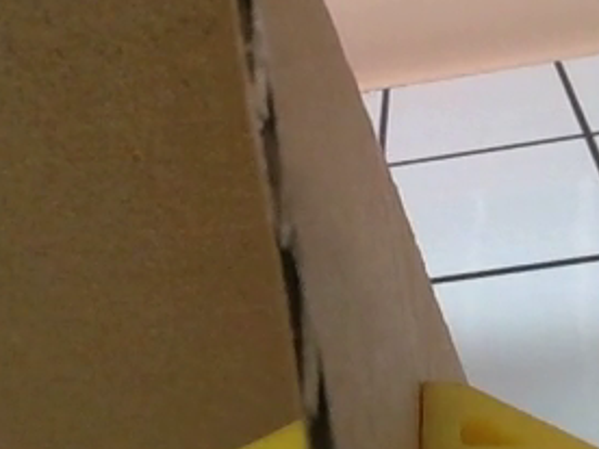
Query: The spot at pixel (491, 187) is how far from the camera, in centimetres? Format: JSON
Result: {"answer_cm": 37.0}
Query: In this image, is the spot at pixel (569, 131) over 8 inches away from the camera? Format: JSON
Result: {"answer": true}
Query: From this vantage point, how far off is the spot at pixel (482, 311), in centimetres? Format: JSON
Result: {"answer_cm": 30.1}
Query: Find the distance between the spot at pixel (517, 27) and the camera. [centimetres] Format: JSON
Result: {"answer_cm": 50.3}
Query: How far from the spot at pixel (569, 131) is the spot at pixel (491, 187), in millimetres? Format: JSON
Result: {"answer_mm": 60}
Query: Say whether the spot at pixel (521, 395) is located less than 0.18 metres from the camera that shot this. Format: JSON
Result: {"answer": false}
